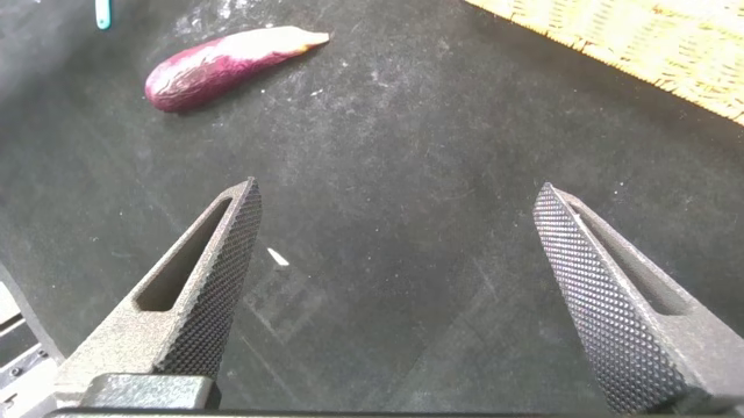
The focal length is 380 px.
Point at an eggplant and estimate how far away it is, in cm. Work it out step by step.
Pixel: (227, 64)
Edge pixels: (148, 99), (294, 27)
Apparent span = √((294 - 148)² + (99 - 27)²) = 163 px
True span ≈ 14.7 cm
Depth = focal length · true span / apparent span = 380 · 14.7 / 163 = 34.3 cm
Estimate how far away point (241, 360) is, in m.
0.285
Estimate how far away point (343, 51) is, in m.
0.342
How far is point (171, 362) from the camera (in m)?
0.078
